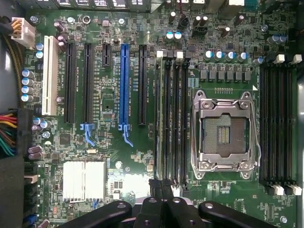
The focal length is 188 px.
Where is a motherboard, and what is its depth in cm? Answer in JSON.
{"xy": [114, 143], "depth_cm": 21.6}
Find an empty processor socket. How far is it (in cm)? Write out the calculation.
Pixel: (223, 135)
Opposite edges: (225, 99), (225, 171)
Size in pixels = 171 − 99 = 72 px
Actual size ≈ 8.4 cm
Depth = focal length × actual size / size in pixels = 188 × 8.4 / 72 = 21.9 cm
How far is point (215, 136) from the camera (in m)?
0.219
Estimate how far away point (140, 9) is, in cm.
21.7
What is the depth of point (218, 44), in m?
0.224
